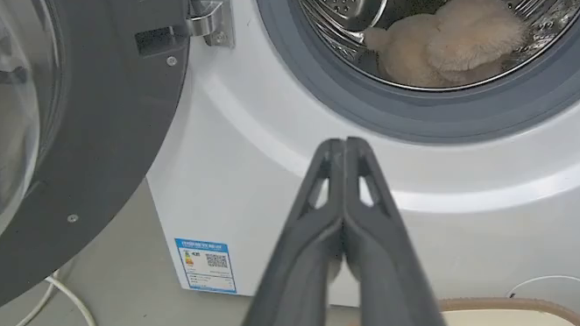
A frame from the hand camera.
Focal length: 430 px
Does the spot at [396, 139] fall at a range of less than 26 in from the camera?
yes
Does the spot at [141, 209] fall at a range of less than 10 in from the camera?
no
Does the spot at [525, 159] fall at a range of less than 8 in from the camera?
no
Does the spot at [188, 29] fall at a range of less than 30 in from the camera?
yes
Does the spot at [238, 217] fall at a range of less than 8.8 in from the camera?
no
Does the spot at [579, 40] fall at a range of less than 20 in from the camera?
yes
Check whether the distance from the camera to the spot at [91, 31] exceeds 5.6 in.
yes
